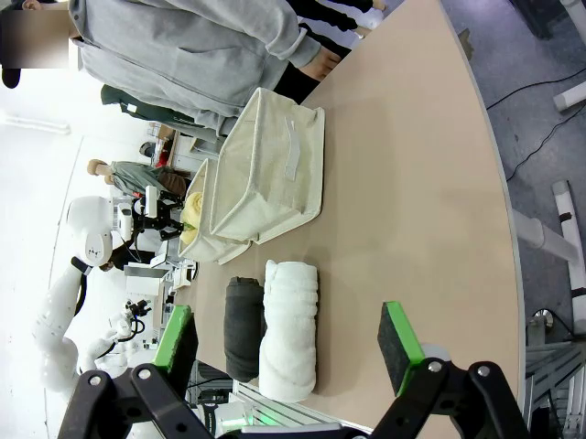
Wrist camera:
Range to the point at (504, 85)? Tell me briefly. Maybe 1107 mm.
Which object has the greater depth, the point at (326, 240) or the point at (419, 336)? Answer in a sentence. It would be the point at (326, 240).
How far from the white towel at (290, 330) is the point at (326, 240)? Tell me briefly. About 154 mm apart.
As seen in the photo, which lies farther from the camera: the point at (85, 240) or the white towel at (290, 330)? Tell me briefly. Looks like the point at (85, 240).
Could you tell me how far apart the point at (89, 324) and the point at (264, 16) really are? Tell me briefly. Approximately 4847 mm.
Looking at this photo, what's the depth of the point at (171, 369)? Answer in a sentence. It's 97 mm away.
i need the depth for the point at (89, 324)
Tell me briefly. Close to 3995 mm.
